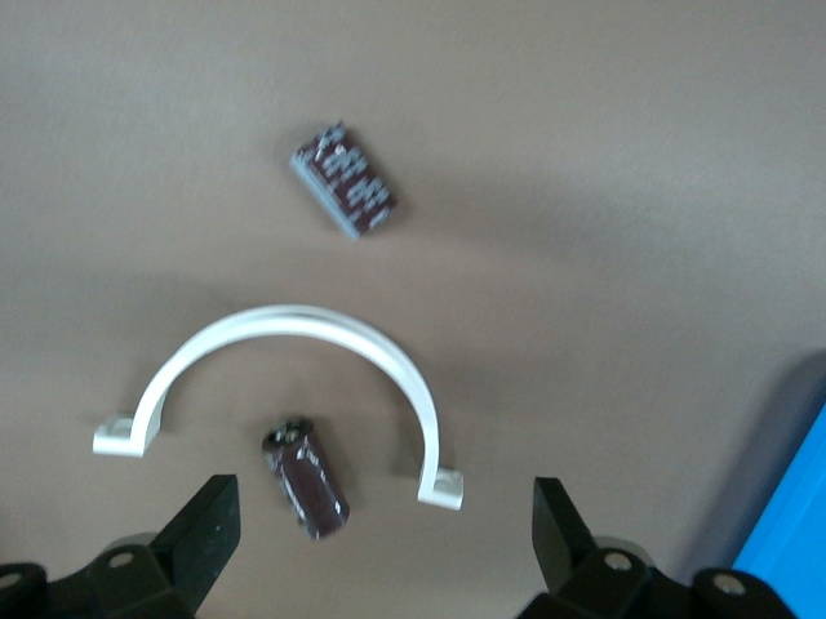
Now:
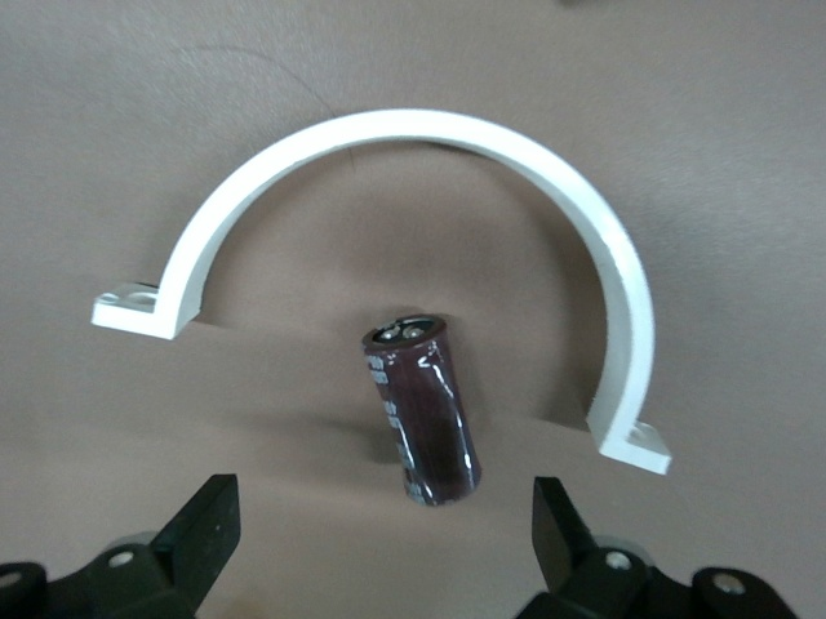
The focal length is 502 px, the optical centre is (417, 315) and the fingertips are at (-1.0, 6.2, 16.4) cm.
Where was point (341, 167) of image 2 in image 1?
[243, 344]
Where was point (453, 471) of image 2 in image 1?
[328, 516]
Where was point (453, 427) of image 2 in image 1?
[325, 490]
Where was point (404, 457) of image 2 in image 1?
[296, 512]
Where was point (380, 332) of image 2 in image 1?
[274, 433]
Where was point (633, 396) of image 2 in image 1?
[431, 463]
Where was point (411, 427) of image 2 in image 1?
[298, 492]
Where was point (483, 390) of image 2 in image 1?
[349, 457]
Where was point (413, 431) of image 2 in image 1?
[300, 494]
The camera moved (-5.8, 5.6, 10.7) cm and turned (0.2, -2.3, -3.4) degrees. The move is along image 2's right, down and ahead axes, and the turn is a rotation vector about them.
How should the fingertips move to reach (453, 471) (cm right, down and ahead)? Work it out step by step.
Match in image 1: (328, 516)
Lens distortion: small
With the camera's turn undone = (328, 516) rotated by (-0.2, 2.3, 3.4) degrees = (337, 512)
Disparity in x = 337 − 453 = -116 px
Pixels from centre = 337 − 417 = -80 px
Depth = (focal length × move right − pixels from centre × move ahead) / disparity = (502 × (-5.8) − (-80) × 10.7) / (-116) = (-2911.6 − (-856)) / (-116) = -2055.6 / (-116) = 17.7 cm
Right of the camera = (x − centre x) × depth / focal length = (453 − 417) × 17.7 / 502 = 1.3 cm
Down from the camera = (y − centre y) × depth / focal length = (471 − 315) × 17.7 / 502 = 5.5 cm
From the fingertips = (right, down, depth) − fingertips = (1.3, 5.5, 17.7) − (-1.0, 6.2, 16.4) = (2.3, -0.7, 1.3) cm
Between the fingers? maybe
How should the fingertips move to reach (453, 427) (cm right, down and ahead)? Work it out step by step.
Match in image 1: (325, 490)
Lens distortion: small
With the camera's turn undone = (325, 490) rotated by (-0.2, 2.3, 3.4) degrees = (335, 486)
Disparity in x = 335 − 453 = -118 px
Pixels from centre = 335 − 417 = -82 px
Depth = (focal length × move right − pixels from centre × move ahead) / disparity = (502 × (-5.8) − (-82) × 10.7) / (-118) = (-2911.6 − (-877.4)) / (-118) = -2034.2 / (-118) = 17.2 cm
Right of the camera = (x − centre x) × depth / focal length = (453 − 417) × 17.2 / 502 = 1.2 cm
Down from the camera = (y − centre y) × depth / focal length = (427 − 315) × 17.2 / 502 = 3.8 cm
From the fingertips = (right, down, depth) − fingertips = (1.2, 3.8, 17.2) − (-1.0, 6.2, 16.4) = (2.2, -2.4, 0.8) cm
Between the fingers? no
